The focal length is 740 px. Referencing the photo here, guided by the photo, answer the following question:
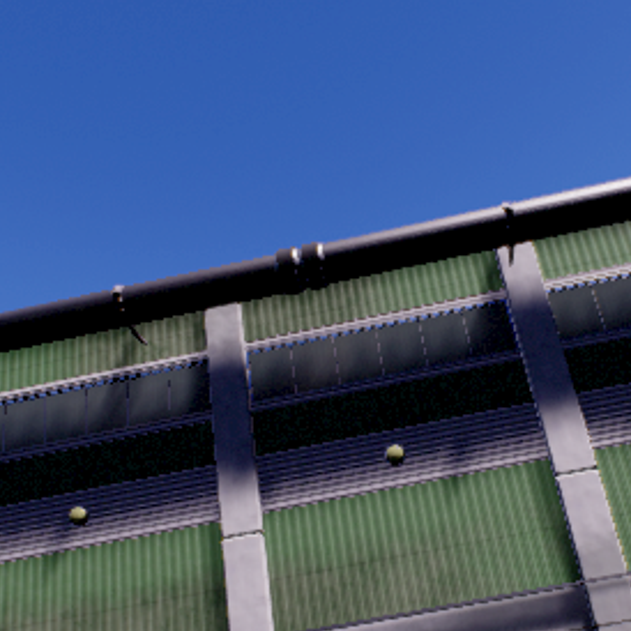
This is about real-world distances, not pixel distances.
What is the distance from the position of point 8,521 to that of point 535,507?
13139 mm

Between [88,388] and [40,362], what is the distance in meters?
1.68

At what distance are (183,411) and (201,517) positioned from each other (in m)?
3.01

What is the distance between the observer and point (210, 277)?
1911cm

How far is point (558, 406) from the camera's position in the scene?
17.1 meters

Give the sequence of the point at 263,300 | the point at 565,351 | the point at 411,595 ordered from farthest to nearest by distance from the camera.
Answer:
the point at 263,300 > the point at 565,351 > the point at 411,595

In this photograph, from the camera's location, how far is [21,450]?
64.8ft

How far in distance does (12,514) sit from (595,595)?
1433 cm

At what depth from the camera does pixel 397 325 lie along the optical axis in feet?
63.9

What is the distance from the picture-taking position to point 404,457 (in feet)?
56.8

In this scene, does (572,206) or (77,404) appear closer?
(572,206)

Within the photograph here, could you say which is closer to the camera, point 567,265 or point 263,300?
point 567,265

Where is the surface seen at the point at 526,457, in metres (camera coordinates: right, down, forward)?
(5.04, 3.41, 16.88)

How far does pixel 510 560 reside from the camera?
15.8 metres

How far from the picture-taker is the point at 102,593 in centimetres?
1735

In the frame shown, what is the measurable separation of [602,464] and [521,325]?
13.1 feet

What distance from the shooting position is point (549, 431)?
55.3 ft

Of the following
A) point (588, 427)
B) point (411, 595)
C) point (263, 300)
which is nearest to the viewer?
point (411, 595)

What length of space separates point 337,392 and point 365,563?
14.5 ft

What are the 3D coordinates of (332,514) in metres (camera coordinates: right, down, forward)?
(0.45, 4.82, 17.15)

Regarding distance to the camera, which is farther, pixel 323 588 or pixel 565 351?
pixel 565 351

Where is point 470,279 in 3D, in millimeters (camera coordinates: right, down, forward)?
(4178, -849, 19582)

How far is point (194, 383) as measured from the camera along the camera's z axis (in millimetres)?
19862
